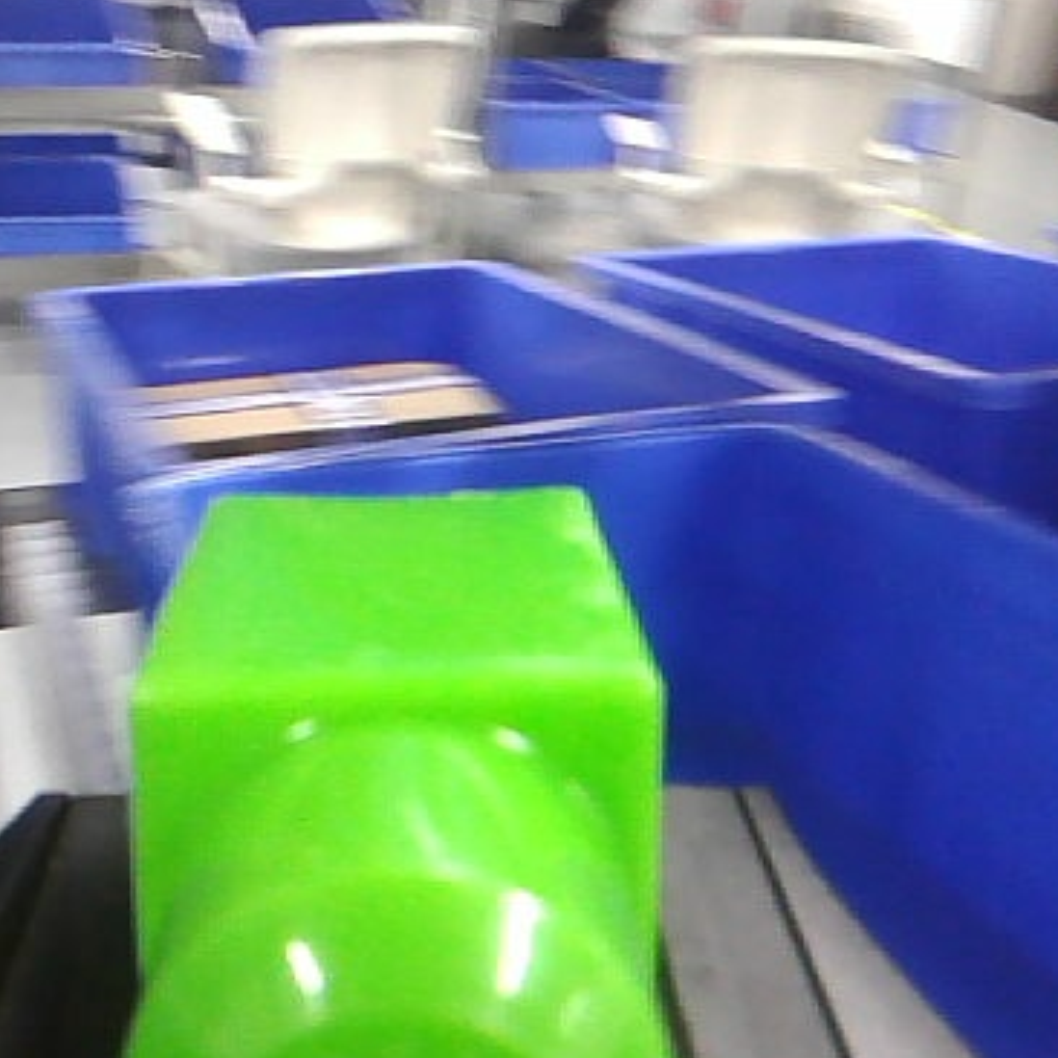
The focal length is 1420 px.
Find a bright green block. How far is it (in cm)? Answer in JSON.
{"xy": [400, 1033], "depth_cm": 7.6}
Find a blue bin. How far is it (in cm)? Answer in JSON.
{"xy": [972, 383], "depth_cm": 75.4}
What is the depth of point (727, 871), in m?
0.100
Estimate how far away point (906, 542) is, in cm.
59.6
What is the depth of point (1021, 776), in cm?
53.9
